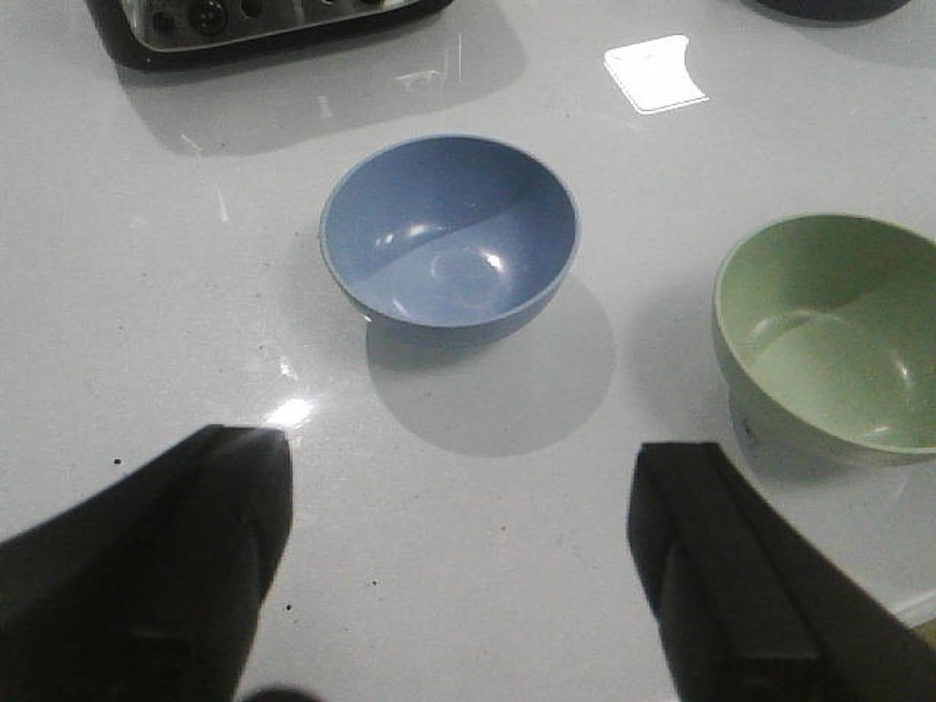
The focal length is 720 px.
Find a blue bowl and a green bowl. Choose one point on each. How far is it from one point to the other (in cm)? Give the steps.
Blue bowl: pixel (449, 233), depth: about 43.2 cm
Green bowl: pixel (824, 296), depth: about 38.3 cm
Offset in the image plane: about 20.4 cm
Depth offset = 43.2 - 38.3 = 4.9 cm
Total distance = sqrt(offset in the image plane^2 + depth offset^2) = sqrt(20.4^2 + 4.9^2) = 21.0 cm
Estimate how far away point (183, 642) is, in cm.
7.3
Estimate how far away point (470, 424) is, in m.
0.363
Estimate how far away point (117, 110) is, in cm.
51.7
